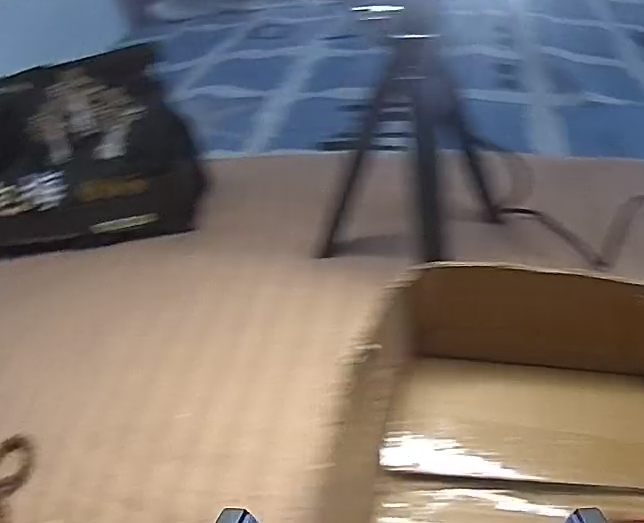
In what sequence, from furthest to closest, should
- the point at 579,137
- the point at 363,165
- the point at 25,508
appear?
the point at 579,137 → the point at 363,165 → the point at 25,508

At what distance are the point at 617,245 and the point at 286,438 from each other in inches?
10.35

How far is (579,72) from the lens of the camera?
26.99 inches

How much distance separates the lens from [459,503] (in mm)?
261

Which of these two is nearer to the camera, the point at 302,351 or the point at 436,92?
the point at 436,92

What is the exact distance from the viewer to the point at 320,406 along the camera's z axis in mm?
329

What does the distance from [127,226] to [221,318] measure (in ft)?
0.458

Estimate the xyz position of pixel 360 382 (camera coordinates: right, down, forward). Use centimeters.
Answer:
(1.7, 5.3, 26.4)

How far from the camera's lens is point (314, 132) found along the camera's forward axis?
61.8cm

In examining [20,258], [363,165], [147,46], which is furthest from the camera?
[20,258]

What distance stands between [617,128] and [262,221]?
0.363m

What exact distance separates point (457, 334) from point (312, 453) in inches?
3.93

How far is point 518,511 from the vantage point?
252 millimetres

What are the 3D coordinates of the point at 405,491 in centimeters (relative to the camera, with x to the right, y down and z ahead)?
(3.8, 10.7, 27.0)

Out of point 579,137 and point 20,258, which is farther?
point 579,137

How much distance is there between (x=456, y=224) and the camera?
0.445 metres

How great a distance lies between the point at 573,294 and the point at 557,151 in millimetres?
281

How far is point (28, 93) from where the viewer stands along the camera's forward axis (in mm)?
436

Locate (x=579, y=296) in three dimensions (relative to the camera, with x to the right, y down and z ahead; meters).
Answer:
(0.129, 0.015, 0.291)

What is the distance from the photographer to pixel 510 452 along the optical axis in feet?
0.908

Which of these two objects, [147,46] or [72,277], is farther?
[72,277]

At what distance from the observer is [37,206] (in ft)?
1.552

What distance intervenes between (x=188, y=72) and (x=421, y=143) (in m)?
0.591
